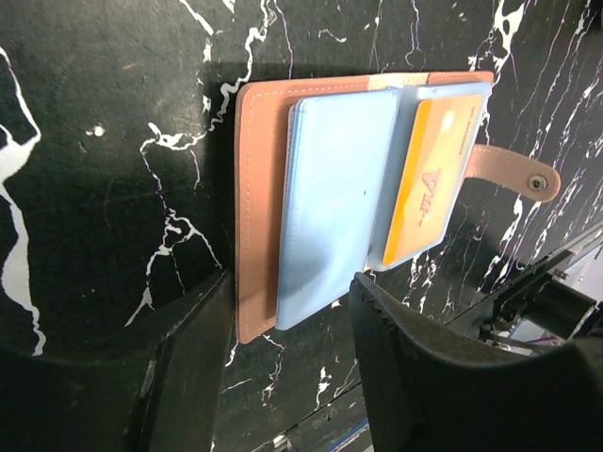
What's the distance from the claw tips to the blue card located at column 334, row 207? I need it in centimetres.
Close to 3.3cm.
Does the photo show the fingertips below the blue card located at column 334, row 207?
Yes.
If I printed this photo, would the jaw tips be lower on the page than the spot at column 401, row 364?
No.
